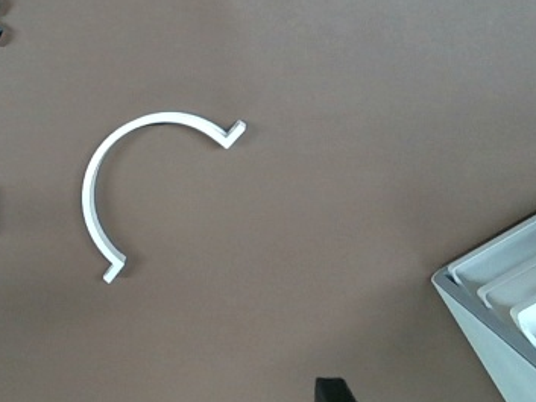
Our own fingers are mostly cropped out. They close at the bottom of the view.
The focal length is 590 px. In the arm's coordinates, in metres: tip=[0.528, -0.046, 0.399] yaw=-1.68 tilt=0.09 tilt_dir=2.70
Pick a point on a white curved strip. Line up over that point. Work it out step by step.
White curved strip: pixel (91, 185)
Where the gripper would land: (182, 162)
Gap right in the picture ~ -0.085 m
Gap up in the picture ~ -0.019 m
Picture right, in the arm's axes = (cos(yaw), sin(yaw)) = (cos(-1.68), sin(-1.68)) = (-0.109, -0.994)
Picture up, in the arm's axes = (-sin(yaw), cos(yaw)) = (0.994, -0.109)
Move = gap right * picture right + gap up * picture up = -0.085 * (-0.109, -0.994) + (-0.019) * (0.994, -0.109) = (-0.010, 0.087) m
New position = tip + move = (0.528, -0.046) + (-0.010, 0.087) = (0.518, 0.041) m
Distance to move = sqrt((-0.010)**2 + 0.087**2) = 0.088 m
Lined up already (within 0.02 m)? 0.088 >= 0.02, so no
